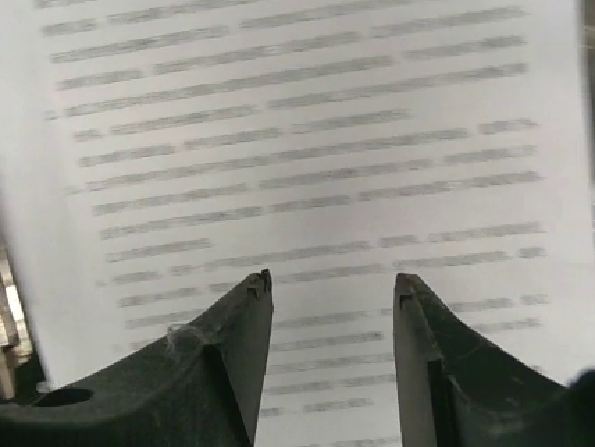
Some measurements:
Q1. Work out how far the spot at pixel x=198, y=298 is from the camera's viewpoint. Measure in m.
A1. 0.226 m

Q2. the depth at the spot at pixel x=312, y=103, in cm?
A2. 20.0 cm

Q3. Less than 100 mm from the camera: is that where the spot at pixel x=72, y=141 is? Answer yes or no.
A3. No

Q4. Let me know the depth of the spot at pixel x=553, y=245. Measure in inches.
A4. 7.9 in

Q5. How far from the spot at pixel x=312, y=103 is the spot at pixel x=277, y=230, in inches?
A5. 1.8 in

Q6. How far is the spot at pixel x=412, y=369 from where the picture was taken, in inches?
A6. 3.9 in

